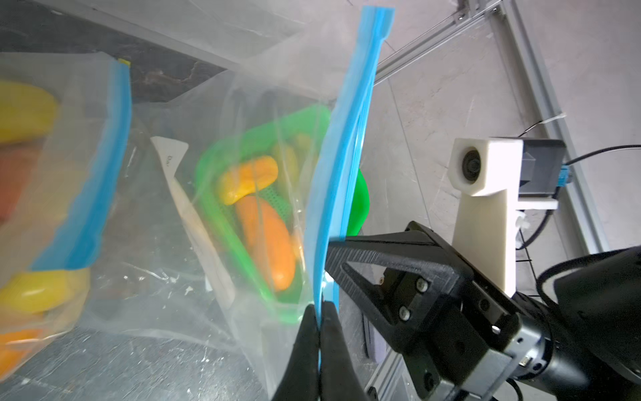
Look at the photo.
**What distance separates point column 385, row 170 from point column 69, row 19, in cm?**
69.6

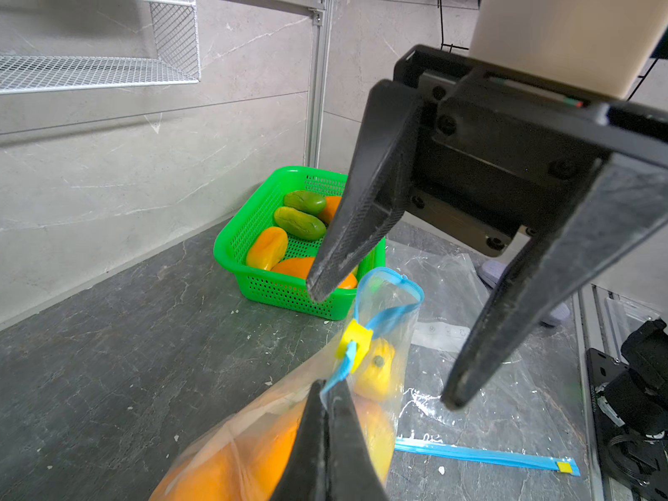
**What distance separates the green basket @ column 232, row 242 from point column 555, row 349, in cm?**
56.3

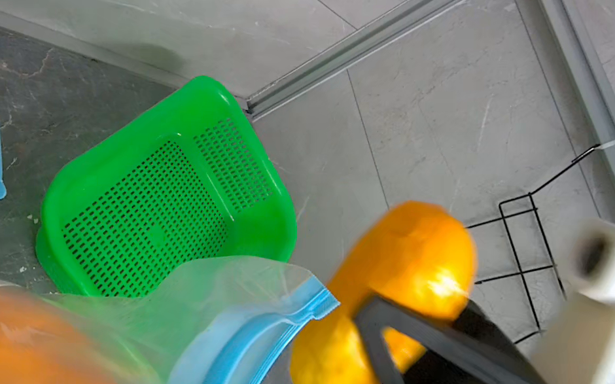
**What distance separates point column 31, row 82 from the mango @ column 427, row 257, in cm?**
46.4

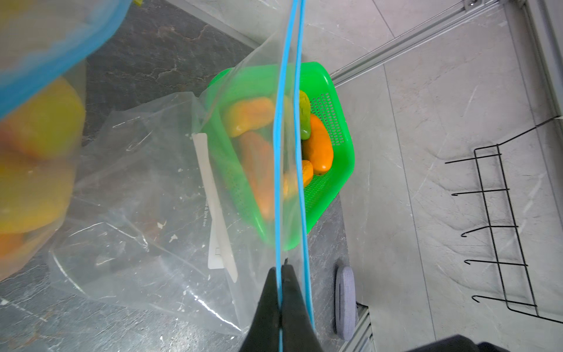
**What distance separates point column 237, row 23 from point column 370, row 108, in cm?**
46.0

